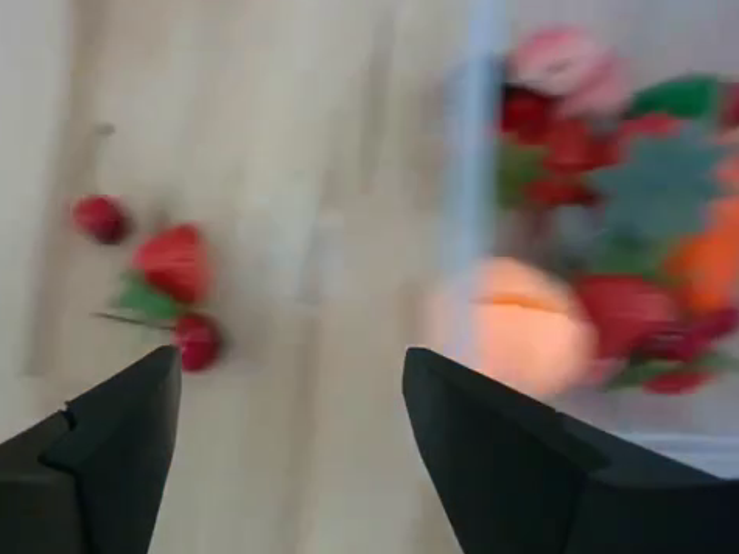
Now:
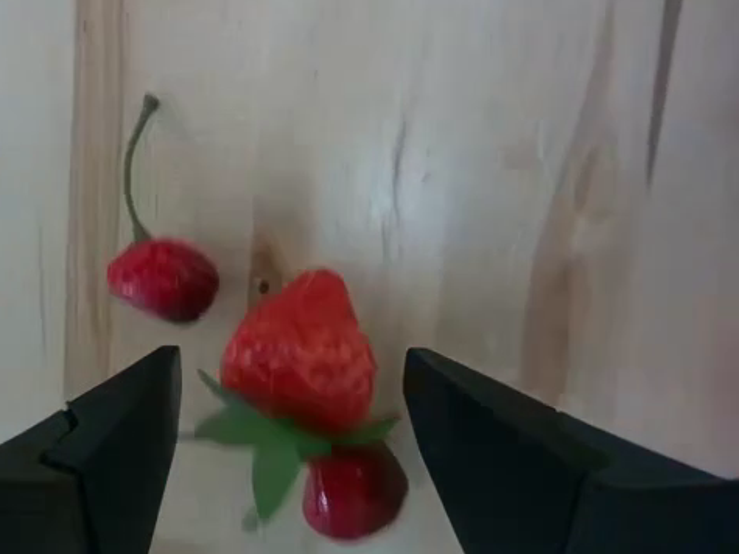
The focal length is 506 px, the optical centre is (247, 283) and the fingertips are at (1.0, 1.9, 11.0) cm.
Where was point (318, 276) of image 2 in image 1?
[186, 226]
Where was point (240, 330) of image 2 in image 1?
[141, 248]
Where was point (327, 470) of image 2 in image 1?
[183, 325]
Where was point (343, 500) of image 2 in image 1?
[192, 342]
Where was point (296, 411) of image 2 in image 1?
[168, 290]
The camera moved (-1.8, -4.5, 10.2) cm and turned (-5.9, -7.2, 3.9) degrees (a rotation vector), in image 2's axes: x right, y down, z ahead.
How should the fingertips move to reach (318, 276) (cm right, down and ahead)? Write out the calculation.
Match in image 1: (186, 226)
Lens distortion: small
With the camera's turn undone = (186, 226) rotated by (5.9, 7.2, -3.9) degrees = (244, 175)
Disparity in y = 175 - 276 = -101 px
Pixels from centre = 175 - 283 = -108 px
Depth = (focal length · move down - pixels from centre · move ahead) / disparity = (506 · (-4.5) - (-108) · 10.2) / (-101) = (-2277 - (-1101.6)) / (-101) = -1175.4 / (-101) = 11.6 cm
Right of the camera = (x - centre x) · depth / focal length = (318 - 247) · 11.6 / 506 = 1.6 cm
Down from the camera = (y - centre y) · depth / focal length = (276 - 283) · 11.6 / 506 = -0.2 cm
Offset = (right, down, depth) - fingertips = (1.6, -0.2, 11.6) - (1.0, 1.9, 11.0) = (0.6, -2.1, 0.6) cm
Between the fingers? maybe
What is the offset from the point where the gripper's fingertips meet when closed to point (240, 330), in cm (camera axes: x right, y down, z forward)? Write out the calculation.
Match in image 1: (141, 248)
Lens distortion: small
With the camera's turn undone = (141, 248) rotated by (5.9, 7.2, -3.9) degrees = (201, 201)
Disparity in y = 201 - 330 = -129 px
Pixels from centre = 201 - 283 = -82 px
Depth = (focal length · move down - pixels from centre · move ahead) / disparity = (506 · (-4.5) - (-82) · 10.2) / (-129) = (-2277 - (-836.4)) / (-129) = -1440.6 / (-129) = 11.2 cm
Right of the camera = (x - centre x) · depth / focal length = (240 - 247) · 11.2 / 506 = -0.2 cm
Down from the camera = (y - centre y) · depth / focal length = (330 - 283) · 11.2 / 506 = 1.0 cm
Offset = (right, down, depth) - fingertips = (-0.2, 1.0, 11.2) - (1.0, 1.9, 11.0) = (-1.2, -0.9, 0.2) cm
Between the fingers? maybe
